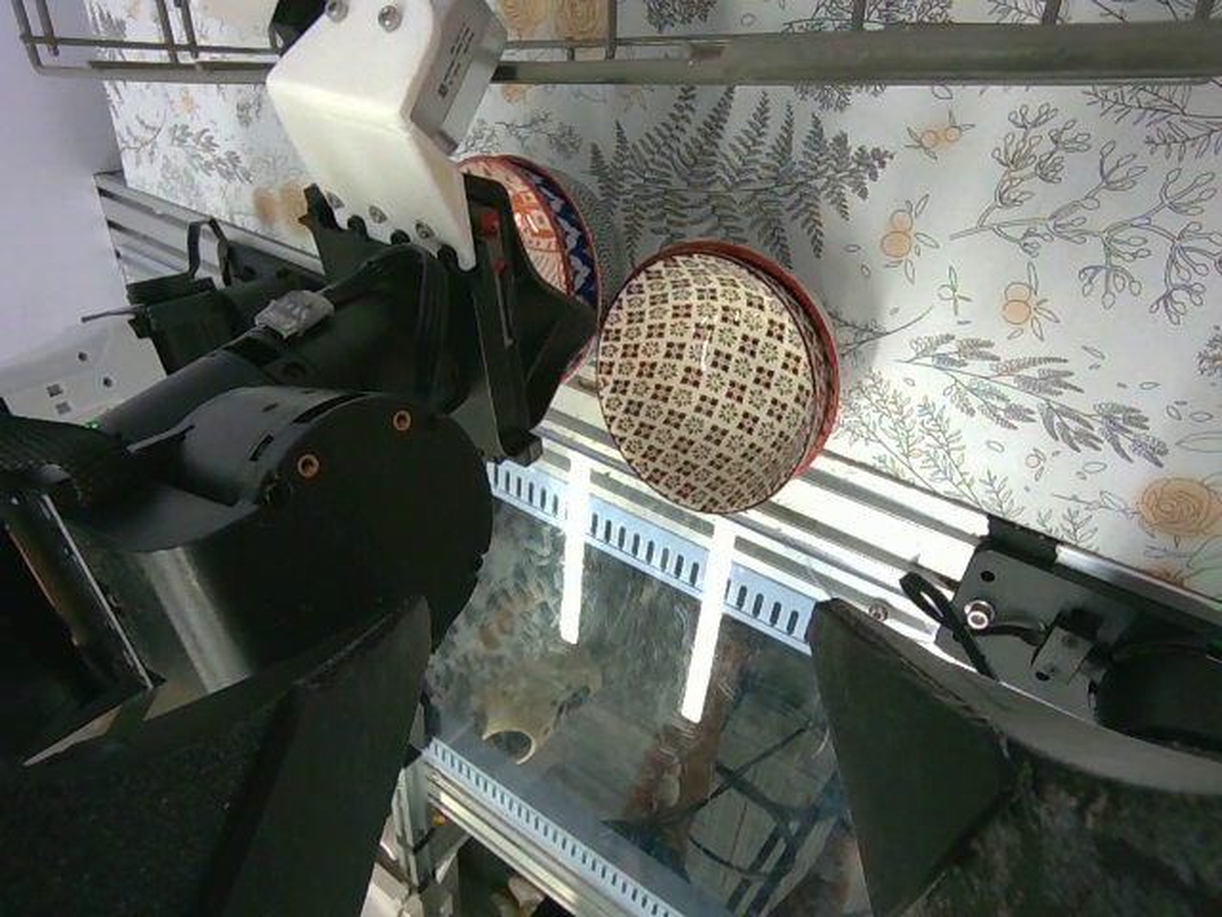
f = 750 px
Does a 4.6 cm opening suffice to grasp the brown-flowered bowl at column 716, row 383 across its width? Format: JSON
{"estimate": false}

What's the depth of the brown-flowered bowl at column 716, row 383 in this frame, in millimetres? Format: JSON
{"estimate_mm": 314}

